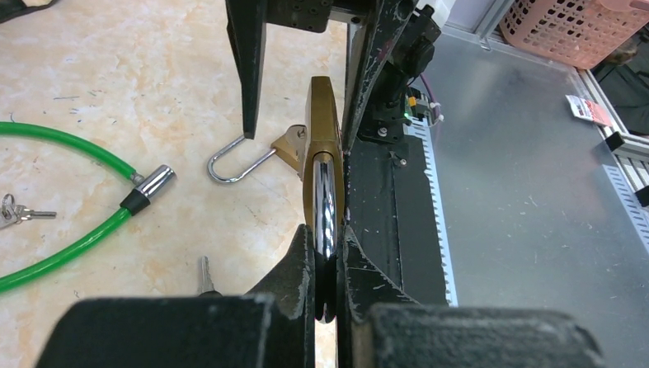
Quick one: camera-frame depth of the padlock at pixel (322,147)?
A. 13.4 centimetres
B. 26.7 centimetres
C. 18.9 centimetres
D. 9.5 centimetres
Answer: A.
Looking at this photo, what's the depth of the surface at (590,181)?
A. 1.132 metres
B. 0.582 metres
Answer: B.
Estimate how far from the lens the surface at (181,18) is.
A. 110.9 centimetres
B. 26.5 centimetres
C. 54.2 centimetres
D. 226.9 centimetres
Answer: C.
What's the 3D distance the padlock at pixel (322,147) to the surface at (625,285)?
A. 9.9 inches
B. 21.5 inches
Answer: B.
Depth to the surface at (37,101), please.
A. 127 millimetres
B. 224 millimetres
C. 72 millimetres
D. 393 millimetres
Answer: D.
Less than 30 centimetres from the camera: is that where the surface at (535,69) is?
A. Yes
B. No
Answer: B.
